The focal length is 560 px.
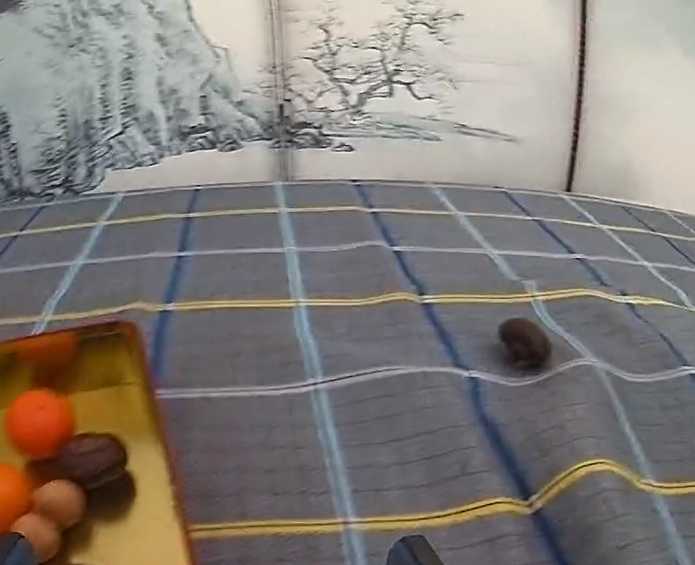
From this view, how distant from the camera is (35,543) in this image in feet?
0.666

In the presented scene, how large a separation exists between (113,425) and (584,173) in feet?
2.952

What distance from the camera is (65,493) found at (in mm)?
227

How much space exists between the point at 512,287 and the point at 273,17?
1.753 feet

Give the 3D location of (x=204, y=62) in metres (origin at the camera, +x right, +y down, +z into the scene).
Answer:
(-0.191, -0.332, 0.770)

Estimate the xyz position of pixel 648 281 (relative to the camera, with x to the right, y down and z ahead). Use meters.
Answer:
(0.336, -0.017, 0.561)

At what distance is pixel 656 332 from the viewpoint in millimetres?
456

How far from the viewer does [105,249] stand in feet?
1.770

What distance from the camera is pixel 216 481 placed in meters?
0.273

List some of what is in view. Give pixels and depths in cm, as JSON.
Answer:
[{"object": "painted screen", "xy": [117, 2], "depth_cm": 68.9}, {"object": "checked tablecloth", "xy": [390, 339], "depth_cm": 41.0}, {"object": "dark fruit", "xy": [524, 344], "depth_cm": 37.7}]

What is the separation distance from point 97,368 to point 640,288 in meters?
0.520

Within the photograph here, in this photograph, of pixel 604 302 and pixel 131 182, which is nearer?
pixel 604 302

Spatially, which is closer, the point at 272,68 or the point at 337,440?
the point at 337,440

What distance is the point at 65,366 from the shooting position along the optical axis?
12.25 inches

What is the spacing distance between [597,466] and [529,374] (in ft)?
0.374

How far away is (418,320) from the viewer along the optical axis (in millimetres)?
437

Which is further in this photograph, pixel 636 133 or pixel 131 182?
pixel 636 133

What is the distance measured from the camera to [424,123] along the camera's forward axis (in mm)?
871
